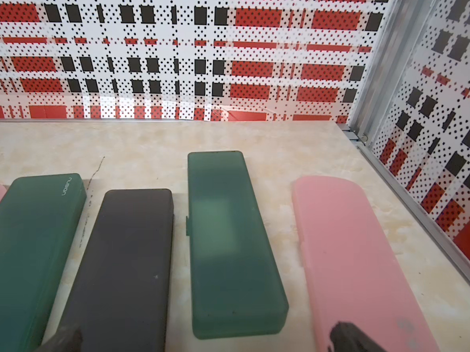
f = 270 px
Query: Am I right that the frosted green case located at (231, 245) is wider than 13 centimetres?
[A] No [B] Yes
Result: A
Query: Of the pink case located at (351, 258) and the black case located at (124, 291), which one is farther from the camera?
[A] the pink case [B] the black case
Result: A
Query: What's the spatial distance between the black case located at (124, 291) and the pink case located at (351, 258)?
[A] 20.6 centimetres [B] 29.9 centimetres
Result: A
